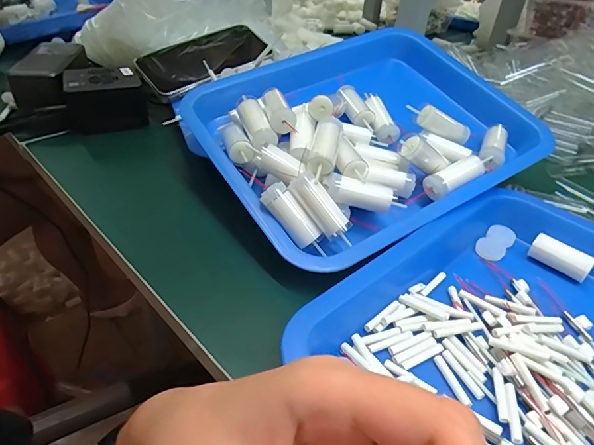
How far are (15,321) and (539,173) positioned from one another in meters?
0.877

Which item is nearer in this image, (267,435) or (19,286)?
(267,435)

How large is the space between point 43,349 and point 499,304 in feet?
3.877

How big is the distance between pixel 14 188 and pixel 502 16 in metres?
0.918

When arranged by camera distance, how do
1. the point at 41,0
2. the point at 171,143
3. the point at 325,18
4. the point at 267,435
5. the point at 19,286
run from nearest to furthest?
1. the point at 267,435
2. the point at 171,143
3. the point at 41,0
4. the point at 325,18
5. the point at 19,286

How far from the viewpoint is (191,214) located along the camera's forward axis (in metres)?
0.484

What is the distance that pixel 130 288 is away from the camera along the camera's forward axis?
1123mm

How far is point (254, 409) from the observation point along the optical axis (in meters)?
0.126

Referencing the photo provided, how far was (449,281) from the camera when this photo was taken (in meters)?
0.286

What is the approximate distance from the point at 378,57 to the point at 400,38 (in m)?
0.029

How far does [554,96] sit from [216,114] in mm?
402

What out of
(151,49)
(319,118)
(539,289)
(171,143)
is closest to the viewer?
(539,289)

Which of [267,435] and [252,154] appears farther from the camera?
[252,154]

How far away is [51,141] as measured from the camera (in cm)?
42.1

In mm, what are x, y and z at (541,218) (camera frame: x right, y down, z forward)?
(196, -3, 326)

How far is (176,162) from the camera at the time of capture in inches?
16.83

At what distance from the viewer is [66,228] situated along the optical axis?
0.804 m

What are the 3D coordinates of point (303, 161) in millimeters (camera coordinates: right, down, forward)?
(5, -44, 291)

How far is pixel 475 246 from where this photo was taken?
1.048 ft

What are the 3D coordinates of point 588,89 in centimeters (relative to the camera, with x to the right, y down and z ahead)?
(35.5, -16.2, 49.3)

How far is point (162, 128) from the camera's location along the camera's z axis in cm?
42.3

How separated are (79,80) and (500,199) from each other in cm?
42.6

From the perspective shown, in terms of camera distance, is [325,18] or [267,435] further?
[325,18]
